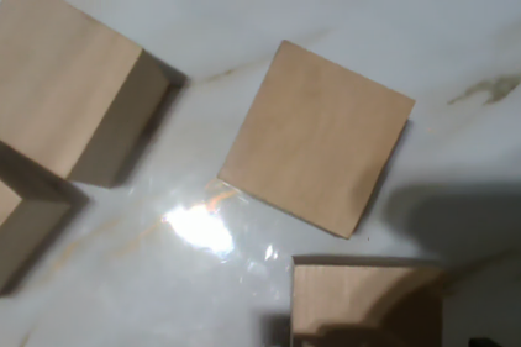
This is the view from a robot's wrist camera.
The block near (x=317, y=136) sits 21.8 centimeters from the camera.
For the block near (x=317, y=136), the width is 5.6 centimeters.
